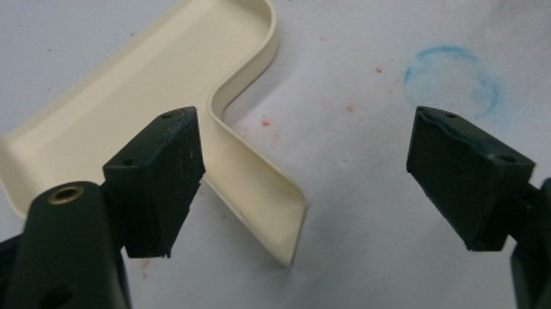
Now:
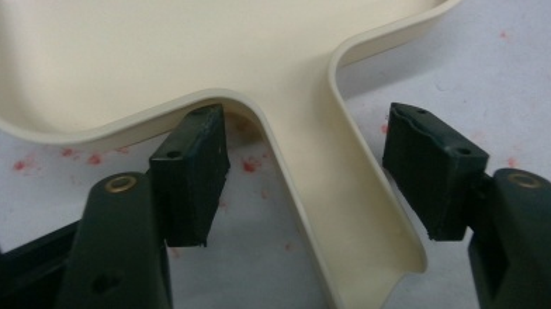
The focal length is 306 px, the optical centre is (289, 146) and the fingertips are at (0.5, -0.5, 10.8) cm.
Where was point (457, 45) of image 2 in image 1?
[296, 57]
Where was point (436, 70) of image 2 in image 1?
[289, 78]
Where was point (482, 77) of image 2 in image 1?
[317, 68]
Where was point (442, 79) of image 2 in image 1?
[292, 81]
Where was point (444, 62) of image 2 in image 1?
[292, 70]
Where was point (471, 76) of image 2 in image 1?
[310, 70]
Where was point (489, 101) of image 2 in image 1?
[326, 79]
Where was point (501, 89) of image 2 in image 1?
[330, 69]
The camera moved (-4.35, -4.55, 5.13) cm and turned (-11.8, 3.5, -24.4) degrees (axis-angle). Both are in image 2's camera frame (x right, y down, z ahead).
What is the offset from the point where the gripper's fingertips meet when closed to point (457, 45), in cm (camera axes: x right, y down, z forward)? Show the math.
Same point in image 1: (296, 57)
Lens distortion: small
Corrected for the turn = (296, 57) rotated by (11.8, -3.5, 24.4) degrees = (331, -6)
Disparity in x = 331 − 457 = -126 px
Pixels from centre = 331 − 289 = 42 px
Depth = (focal length × move right − pixels from centre × move ahead) ÷ disparity = (306 × (-4.35) − 42 × 5.13) ÷ (-126) = (-1331.1 − 215.46) ÷ (-126) = -1546.56 ÷ (-126) = 12.3 cm
Right of the camera = (x − centre x) × depth ÷ focal length = (457 − 289) × 12.3 ÷ 306 = 6.8 cm
Down from the camera = (y − centre y) × depth ÷ focal length = (45 − 146) × 12.3 ÷ 306 = -4.1 cm
Offset = (right, down, depth) − fingertips = (6.8, -4.1, 12.3) − (0.5, -0.5, 10.8) = (6.3, -3.6, 1.5) cm
Would the fingertips close on that exact spot? no
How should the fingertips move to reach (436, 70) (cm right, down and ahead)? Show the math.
Same point in image 1: (289, 78)
Lens distortion: small
Corrected for the turn = (289, 78) rotated by (11.8, -3.5, 24.4) degrees = (314, 12)
Disparity in x = 314 − 436 = -122 px
Pixels from centre = 314 − 289 = 25 px
Depth = (focal length × move right − pixels from centre × move ahead) ÷ disparity = (306 × (-4.35) − 25 × 5.13) ÷ (-122) = (-1331.1 − 128.25) ÷ (-122) = -1459.35 ÷ (-122) = 12.0 cm
Right of the camera = (x − centre x) × depth ÷ focal length = (436 − 289) × 12.0 ÷ 306 = 5.8 cm
Down from the camera = (y − centre y) × depth ÷ focal length = (70 − 146) × 12.0 ÷ 306 = -3.0 cm
Offset = (right, down, depth) − fingertips = (5.8, -3.0, 12.0) − (0.5, -0.5, 10.8) = (5.3, -2.5, 1.2) cm
Would the fingertips close on that exact spot? no
